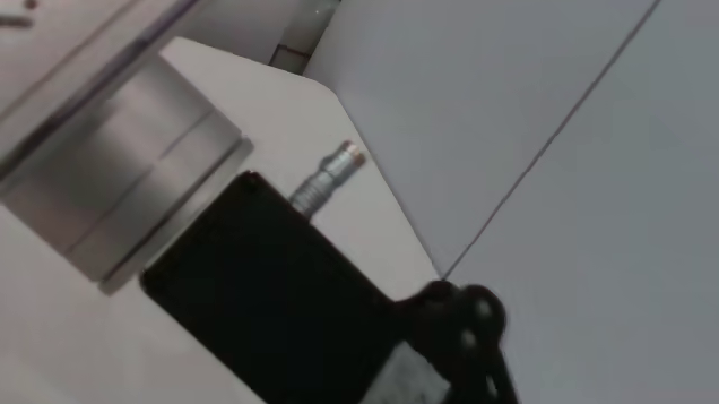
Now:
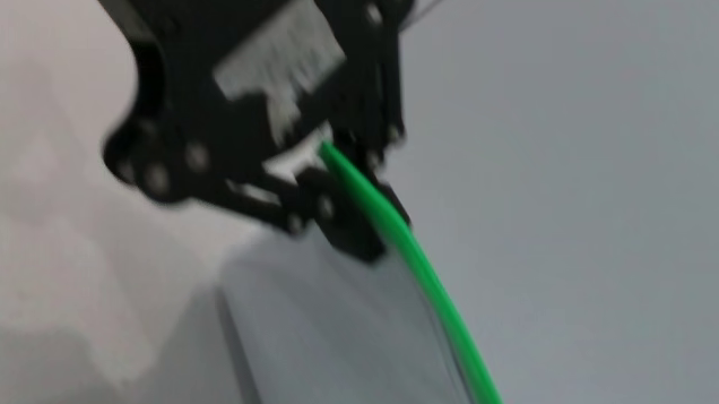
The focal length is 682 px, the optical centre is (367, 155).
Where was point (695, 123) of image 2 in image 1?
out of view
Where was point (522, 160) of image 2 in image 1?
[654, 314]
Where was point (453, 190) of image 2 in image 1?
[594, 354]
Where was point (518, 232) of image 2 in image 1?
[667, 392]
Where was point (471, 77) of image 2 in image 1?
[585, 236]
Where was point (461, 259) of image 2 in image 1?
out of view
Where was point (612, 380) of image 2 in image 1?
out of view
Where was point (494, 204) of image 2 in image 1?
[637, 364]
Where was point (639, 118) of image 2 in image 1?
out of view
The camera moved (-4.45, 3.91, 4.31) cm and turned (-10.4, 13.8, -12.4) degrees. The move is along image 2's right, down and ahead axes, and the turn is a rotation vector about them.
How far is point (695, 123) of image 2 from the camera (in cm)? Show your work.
Same point in image 1: out of view, so can't triangulate
Depth ≈ 37.9 cm
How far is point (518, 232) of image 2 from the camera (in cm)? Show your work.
Same point in image 1: (667, 392)
Lens distortion: small
Without the rotation = (667, 392) rotated by (10.4, -13.8, 12.4) degrees = (440, 285)
Shift in x = 440 - 518 = -78 px
Pixels from centre = 440 - 367 = 73 px
Depth = (focal length * move right - pixels from centre * move ahead) / shift = (682 * (-4.45) - 73 * 4.31) / (-78) = (-3034.9 - 314.63) / (-78) = -3349.53 / (-78) = 42.9 cm
